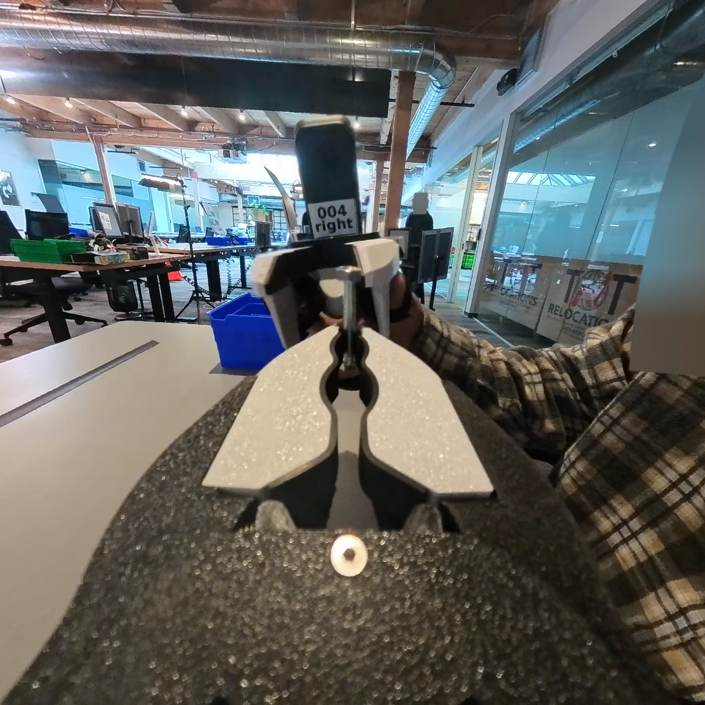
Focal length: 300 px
how far away is the spot at pixel <502, 220> from the spot at pixel <88, 272>
(Unit: centimeters) Round it.
Answer:
about 434 cm
For this image, determine the depth of the spot at pixel <80, 56>. (Unit: centimeters) Round it.
Answer:
about 349 cm
What distance is the spot at pixel <641, 609> from the camera at? (Unit: centimeters) Round it.
Answer:
about 24 cm
What depth does the camera see the spot at pixel <250, 443> at? (Unit: centimeters) Round it.
Answer:
about 7 cm
